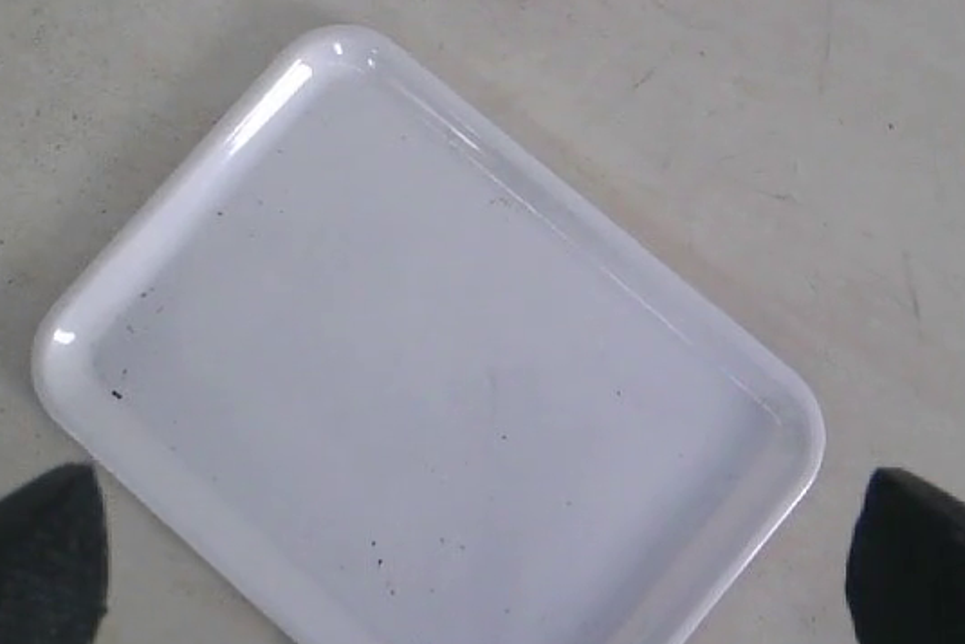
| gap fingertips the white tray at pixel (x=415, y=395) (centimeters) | 22.3 |
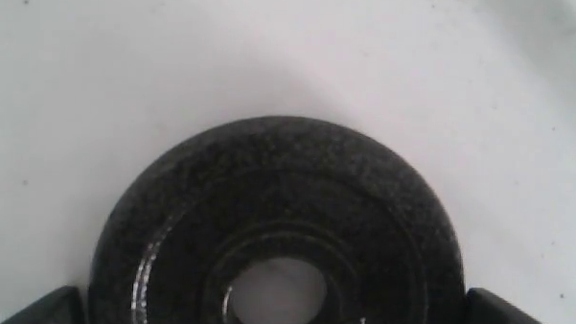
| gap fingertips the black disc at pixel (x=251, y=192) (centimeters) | 3.6 |
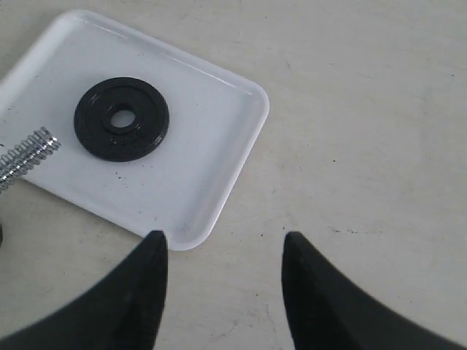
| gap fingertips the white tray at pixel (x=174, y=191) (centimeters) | 23.2 |
